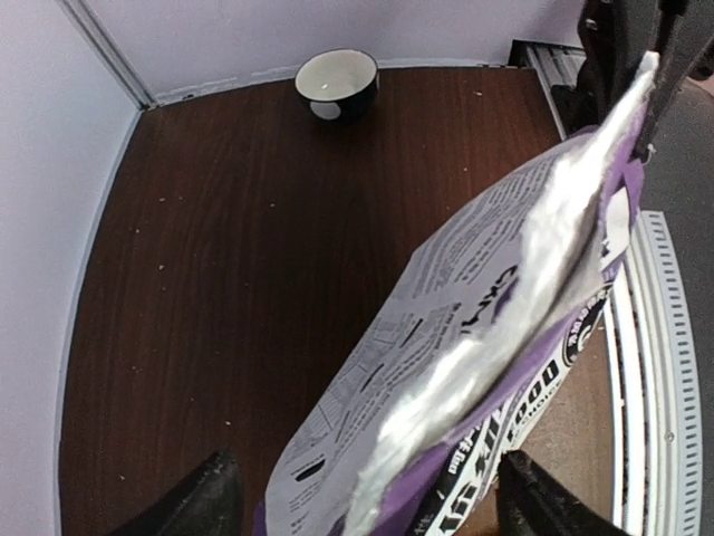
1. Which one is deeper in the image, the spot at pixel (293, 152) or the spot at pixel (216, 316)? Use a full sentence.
In terms of distance to the camera, between the spot at pixel (216, 316) and the spot at pixel (293, 152) the larger belongs to the spot at pixel (293, 152).
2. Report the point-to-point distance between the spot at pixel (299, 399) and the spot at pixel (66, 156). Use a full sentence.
The vector from the spot at pixel (299, 399) to the spot at pixel (66, 156) has a length of 52.2 centimetres.
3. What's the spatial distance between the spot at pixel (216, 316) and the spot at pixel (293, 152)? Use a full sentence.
A straight line from the spot at pixel (216, 316) to the spot at pixel (293, 152) would be 23.9 centimetres long.
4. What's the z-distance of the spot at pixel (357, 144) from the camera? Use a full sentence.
Looking through the camera, the spot at pixel (357, 144) is about 47.6 centimetres away.
